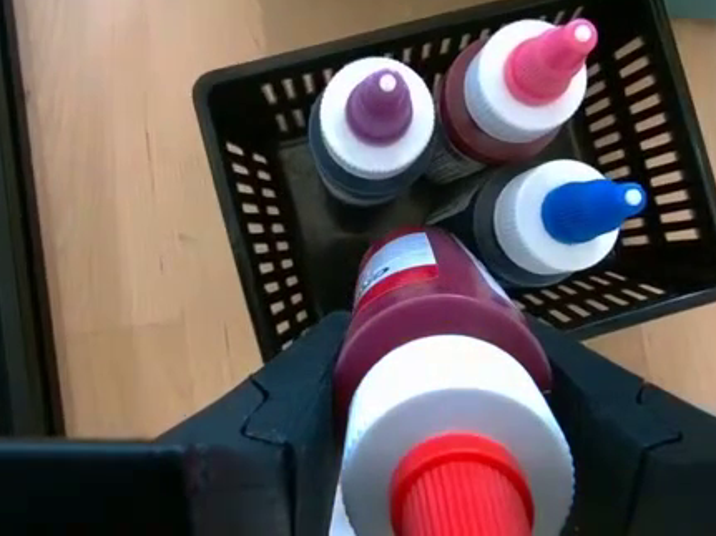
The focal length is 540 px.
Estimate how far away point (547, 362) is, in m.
0.078
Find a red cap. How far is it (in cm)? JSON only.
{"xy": [459, 483], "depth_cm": 5.2}
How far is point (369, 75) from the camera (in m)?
0.112
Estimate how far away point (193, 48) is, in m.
0.220
